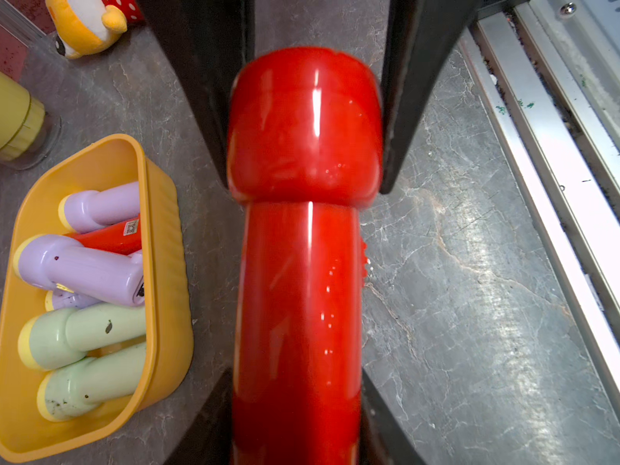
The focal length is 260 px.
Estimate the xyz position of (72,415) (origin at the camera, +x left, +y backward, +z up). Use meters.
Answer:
(0.200, -0.205, -0.144)

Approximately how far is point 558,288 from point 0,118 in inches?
24.34

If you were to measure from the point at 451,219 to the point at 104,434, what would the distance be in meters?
0.283

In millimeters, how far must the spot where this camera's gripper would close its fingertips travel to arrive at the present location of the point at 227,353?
153

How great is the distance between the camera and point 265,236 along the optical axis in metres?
0.064

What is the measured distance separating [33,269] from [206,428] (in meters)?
0.246

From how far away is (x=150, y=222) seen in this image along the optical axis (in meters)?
0.211

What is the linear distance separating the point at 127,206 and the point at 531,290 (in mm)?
353

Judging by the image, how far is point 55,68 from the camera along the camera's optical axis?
44.7 centimetres

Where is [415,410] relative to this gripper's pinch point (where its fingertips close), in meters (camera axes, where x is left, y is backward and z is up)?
(-0.078, -0.088, -0.064)

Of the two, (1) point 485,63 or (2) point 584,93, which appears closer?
(2) point 584,93

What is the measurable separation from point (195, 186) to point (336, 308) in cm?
27.1

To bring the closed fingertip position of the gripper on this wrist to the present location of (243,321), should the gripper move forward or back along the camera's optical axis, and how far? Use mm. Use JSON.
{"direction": "back", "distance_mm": 30}

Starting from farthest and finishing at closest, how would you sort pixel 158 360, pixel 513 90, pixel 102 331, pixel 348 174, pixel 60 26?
1. pixel 60 26
2. pixel 513 90
3. pixel 102 331
4. pixel 158 360
5. pixel 348 174

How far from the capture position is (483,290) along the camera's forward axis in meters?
0.195

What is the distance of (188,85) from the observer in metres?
0.064

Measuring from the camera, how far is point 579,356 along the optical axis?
17.4 centimetres

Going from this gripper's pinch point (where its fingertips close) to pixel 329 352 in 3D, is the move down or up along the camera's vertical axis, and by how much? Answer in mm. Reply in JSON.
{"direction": "up", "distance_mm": 23}

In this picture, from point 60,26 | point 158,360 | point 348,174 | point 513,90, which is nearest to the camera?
point 348,174

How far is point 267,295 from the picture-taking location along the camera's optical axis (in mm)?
62

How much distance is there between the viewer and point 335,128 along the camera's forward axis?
0.061m

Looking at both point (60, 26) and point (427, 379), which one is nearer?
point (427, 379)

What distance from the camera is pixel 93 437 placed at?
163 millimetres

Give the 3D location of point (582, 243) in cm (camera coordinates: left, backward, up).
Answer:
(-18.3, -19.0, -0.7)

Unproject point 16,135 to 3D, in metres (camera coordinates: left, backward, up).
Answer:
(0.414, -0.336, 0.129)

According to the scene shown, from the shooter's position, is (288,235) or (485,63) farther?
(485,63)

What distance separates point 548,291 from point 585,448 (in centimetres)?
8.2
